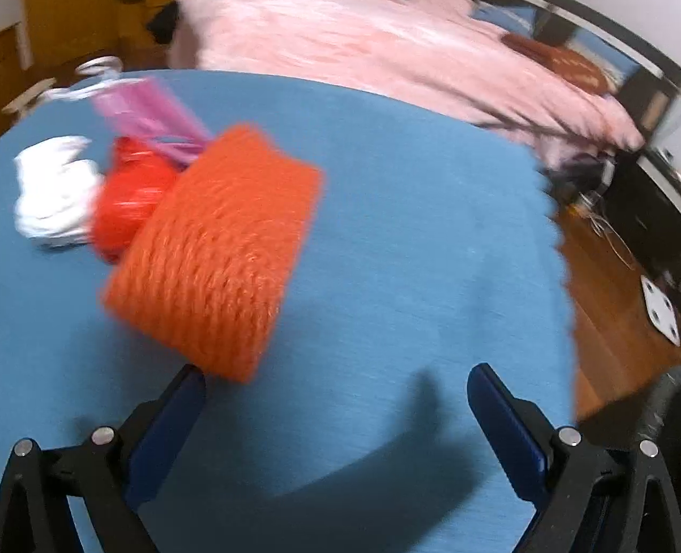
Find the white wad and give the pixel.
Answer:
(52, 196)

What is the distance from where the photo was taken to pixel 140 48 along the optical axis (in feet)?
6.216

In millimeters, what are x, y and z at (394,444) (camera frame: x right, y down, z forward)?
(21, 64, 112)

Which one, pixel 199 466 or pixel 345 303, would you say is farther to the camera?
pixel 345 303

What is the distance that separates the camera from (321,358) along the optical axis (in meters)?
0.130

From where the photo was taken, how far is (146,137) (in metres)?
0.141

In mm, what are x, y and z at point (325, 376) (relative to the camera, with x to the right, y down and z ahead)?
(-6, 39, 126)

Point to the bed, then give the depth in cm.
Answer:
[389, 46], 45.8 cm

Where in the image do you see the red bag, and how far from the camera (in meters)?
(132, 196), 0.120 meters

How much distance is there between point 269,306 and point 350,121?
0.205 meters

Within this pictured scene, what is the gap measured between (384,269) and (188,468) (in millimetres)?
126

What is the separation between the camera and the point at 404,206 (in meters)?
0.195

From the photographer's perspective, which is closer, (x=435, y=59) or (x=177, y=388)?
(x=177, y=388)

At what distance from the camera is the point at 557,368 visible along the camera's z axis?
0.473ft

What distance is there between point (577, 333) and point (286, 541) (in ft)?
3.435

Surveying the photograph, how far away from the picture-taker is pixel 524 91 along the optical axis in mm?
601

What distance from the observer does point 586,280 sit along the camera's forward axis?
95.8 cm

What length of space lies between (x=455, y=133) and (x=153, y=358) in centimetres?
30.2

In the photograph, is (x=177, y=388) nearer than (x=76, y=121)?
Yes

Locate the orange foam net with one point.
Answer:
(218, 255)

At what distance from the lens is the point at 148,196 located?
0.400 ft
